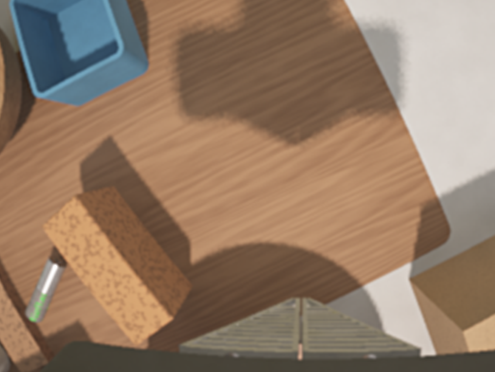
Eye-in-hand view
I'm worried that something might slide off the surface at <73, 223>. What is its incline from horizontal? 0°
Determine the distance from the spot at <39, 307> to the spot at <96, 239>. 0.103 meters
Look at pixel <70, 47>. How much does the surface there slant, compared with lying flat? 0°
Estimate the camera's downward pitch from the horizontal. 84°
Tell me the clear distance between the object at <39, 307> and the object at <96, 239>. 0.034 meters
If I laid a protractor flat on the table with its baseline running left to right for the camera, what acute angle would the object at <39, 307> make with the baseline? 59°
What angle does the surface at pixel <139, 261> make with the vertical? 0°
